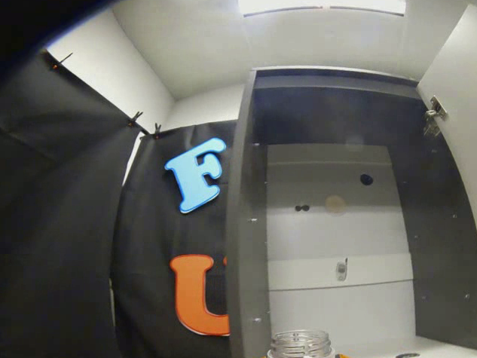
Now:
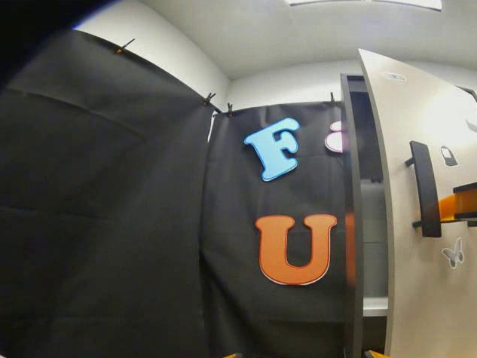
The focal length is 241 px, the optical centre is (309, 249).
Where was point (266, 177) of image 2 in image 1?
[184, 208]
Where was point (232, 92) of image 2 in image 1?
[173, 112]
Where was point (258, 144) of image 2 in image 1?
[179, 169]
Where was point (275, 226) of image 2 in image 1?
[192, 267]
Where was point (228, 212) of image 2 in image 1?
[142, 249]
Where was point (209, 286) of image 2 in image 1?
[128, 333]
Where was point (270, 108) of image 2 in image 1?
[198, 128]
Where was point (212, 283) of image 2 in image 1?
[130, 330]
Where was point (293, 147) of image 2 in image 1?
[216, 172]
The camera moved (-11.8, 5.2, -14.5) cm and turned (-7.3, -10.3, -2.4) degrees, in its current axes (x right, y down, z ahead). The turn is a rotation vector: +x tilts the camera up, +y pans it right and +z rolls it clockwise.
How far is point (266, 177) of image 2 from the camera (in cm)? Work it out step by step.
Match in image 1: (184, 208)
Lens distortion: too large to triangulate
Depth ≈ 95.1 cm
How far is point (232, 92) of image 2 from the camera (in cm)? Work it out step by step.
Match in image 1: (173, 112)
Lens distortion: too large to triangulate
Depth ≈ 151.5 cm
